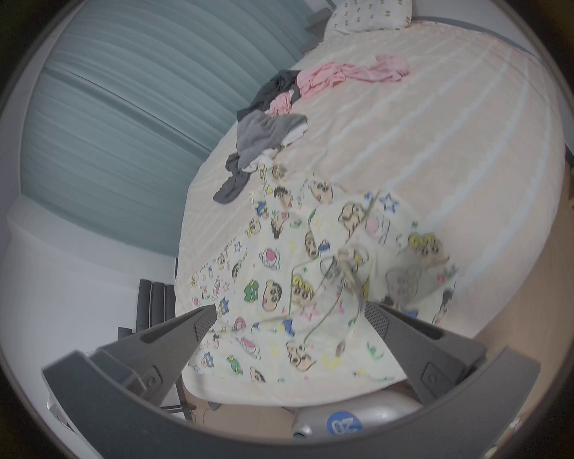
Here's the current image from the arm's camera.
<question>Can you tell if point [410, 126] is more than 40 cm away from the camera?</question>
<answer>No</answer>
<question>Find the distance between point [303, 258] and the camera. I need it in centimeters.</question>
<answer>23.4 cm</answer>
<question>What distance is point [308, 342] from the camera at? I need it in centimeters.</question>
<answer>16.6 cm</answer>
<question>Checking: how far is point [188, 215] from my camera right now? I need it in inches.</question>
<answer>33.6 in</answer>
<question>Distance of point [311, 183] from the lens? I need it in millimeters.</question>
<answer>257 mm</answer>
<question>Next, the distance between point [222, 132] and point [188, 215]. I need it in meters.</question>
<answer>0.872 m</answer>
